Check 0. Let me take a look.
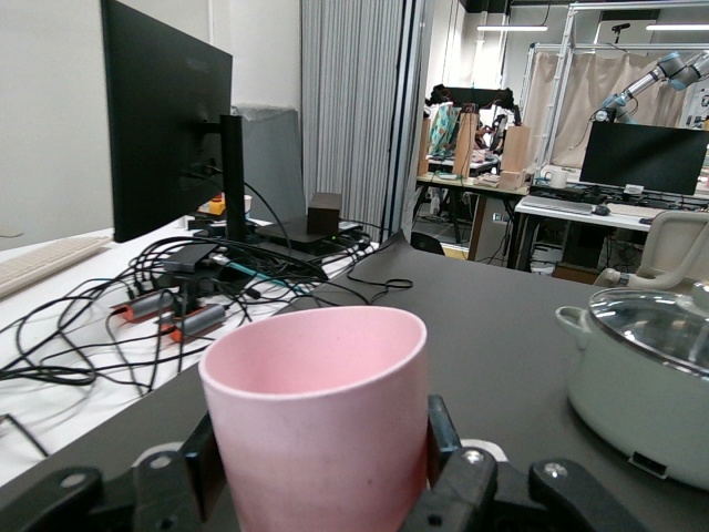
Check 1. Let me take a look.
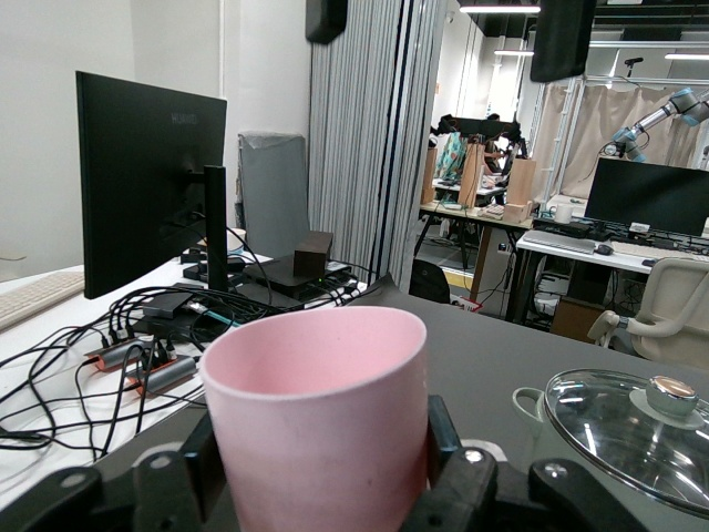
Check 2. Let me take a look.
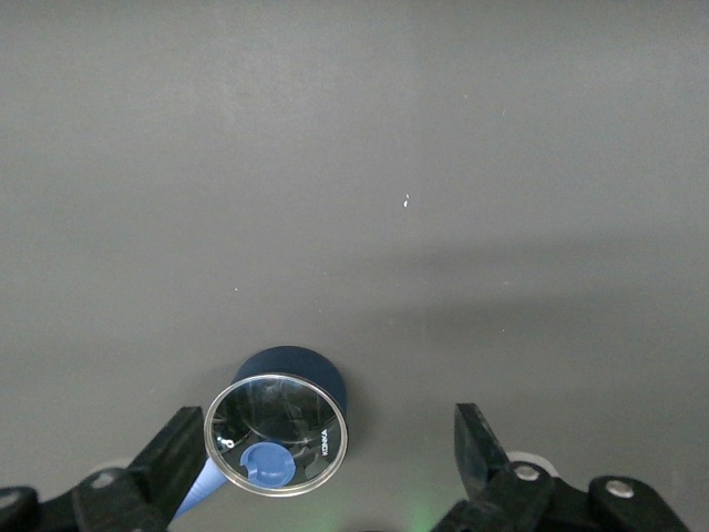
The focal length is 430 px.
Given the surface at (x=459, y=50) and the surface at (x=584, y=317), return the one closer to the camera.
surface at (x=459, y=50)
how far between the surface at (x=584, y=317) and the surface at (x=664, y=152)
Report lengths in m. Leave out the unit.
0.216
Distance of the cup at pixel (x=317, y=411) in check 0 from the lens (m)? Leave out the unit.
0.103
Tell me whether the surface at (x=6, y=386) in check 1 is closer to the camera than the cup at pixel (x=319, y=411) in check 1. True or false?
False
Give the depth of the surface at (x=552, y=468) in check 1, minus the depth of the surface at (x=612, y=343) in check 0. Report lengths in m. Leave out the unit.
-0.367
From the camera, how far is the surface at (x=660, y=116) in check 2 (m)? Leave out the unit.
0.483
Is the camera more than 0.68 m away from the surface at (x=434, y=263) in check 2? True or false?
False
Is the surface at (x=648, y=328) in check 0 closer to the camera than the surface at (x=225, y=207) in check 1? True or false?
True
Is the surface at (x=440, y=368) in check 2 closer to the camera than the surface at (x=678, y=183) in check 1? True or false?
True
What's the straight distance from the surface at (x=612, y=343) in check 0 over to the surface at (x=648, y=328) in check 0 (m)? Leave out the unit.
0.042
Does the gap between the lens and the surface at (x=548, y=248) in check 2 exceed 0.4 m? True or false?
True
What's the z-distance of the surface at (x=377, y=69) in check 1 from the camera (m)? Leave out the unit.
2.236
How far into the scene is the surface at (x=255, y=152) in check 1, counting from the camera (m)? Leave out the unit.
2.159
